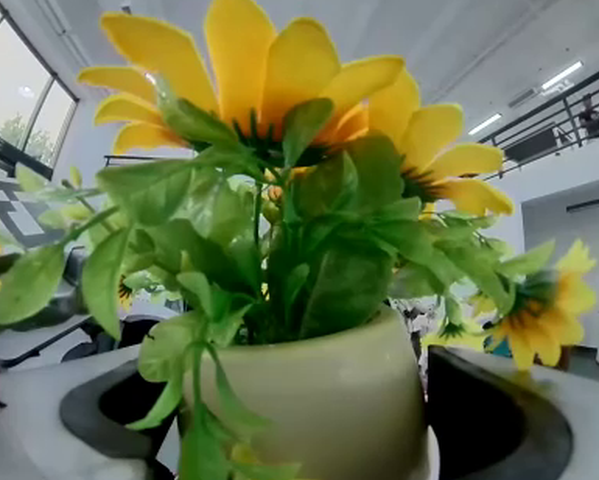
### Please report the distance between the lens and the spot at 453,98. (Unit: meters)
Approximately 4.348 m

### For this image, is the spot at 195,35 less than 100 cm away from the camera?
No

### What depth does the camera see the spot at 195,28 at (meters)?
Approximately 3.101 m

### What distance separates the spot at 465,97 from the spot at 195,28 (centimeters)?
Approximately 591.4 cm

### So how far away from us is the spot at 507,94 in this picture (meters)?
Approximately 3.733 m

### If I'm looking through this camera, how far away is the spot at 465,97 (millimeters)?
Approximately 4221 mm

